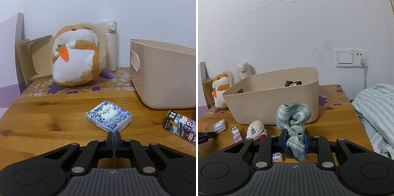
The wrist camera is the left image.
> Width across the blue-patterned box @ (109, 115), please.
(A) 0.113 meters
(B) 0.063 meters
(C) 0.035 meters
B
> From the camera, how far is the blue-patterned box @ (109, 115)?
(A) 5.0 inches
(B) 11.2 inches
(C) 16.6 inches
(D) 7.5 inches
D
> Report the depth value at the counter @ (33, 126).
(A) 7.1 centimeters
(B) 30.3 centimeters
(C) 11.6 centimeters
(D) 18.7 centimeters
D
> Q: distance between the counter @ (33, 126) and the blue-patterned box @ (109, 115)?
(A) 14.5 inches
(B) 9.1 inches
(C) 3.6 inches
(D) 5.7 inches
D
